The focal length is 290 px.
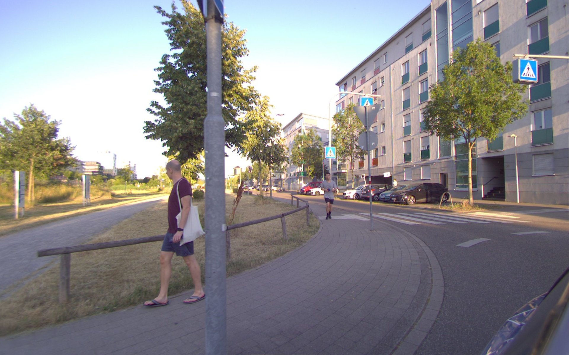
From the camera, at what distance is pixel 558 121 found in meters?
18.1

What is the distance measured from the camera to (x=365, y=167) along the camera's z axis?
135 feet

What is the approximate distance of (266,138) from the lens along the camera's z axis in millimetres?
18096

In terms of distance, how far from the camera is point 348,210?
14.4 meters

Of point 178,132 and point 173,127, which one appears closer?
point 178,132

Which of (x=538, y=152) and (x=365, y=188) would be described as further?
(x=365, y=188)

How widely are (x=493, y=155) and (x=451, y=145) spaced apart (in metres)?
4.79

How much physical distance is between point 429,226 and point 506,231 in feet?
6.58

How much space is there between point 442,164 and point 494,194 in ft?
18.0

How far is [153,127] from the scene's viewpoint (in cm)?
714

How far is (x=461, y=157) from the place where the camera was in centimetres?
2583

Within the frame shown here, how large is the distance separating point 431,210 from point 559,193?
957 cm

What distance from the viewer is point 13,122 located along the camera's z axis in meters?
19.2

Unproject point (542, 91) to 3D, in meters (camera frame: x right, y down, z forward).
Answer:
(16.91, -5.14, 19.03)

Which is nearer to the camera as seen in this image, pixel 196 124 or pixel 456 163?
pixel 196 124

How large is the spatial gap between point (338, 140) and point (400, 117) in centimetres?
764

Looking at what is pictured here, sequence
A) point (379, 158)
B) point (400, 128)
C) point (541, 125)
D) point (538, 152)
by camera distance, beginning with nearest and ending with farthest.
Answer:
point (538, 152)
point (541, 125)
point (400, 128)
point (379, 158)

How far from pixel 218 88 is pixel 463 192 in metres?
27.9

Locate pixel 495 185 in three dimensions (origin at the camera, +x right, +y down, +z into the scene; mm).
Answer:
(16973, 893, 23201)

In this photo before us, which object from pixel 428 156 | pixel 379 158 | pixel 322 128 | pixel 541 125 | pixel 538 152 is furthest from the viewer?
pixel 322 128

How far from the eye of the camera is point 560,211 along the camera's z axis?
1362 cm

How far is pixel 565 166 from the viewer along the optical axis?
700 inches

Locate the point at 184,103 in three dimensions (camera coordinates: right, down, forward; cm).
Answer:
(-245, -174, 748)
